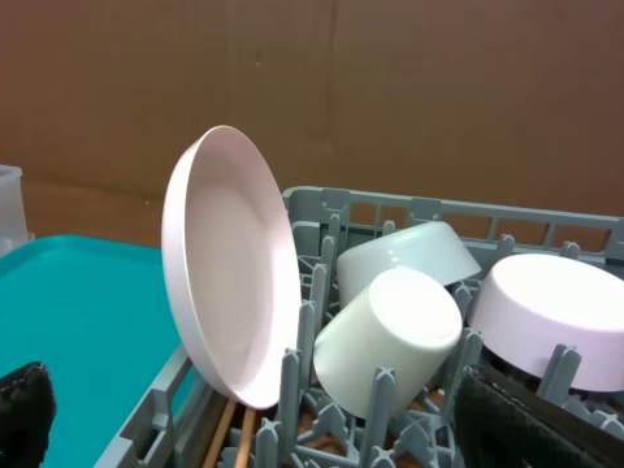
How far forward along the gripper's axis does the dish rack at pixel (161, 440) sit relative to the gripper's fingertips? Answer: Approximately 7.2 cm.
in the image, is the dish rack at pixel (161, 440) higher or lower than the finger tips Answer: Lower.
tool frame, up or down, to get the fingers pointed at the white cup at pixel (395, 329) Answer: Down.
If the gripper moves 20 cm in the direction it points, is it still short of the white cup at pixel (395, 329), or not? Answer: No.
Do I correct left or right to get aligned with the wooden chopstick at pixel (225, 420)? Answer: Left.
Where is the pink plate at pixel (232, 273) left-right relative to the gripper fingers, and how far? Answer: Left: 1.6 cm.
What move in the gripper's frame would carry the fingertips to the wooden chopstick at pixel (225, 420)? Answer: Left: 1.8 cm, down: 15.3 cm, forward: 12.5 cm.
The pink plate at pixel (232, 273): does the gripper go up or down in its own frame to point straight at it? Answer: Down.
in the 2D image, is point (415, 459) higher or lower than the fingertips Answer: Lower.
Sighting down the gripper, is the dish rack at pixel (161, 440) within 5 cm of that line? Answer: No.
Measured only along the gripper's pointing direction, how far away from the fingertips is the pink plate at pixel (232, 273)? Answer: Approximately 19.0 cm.
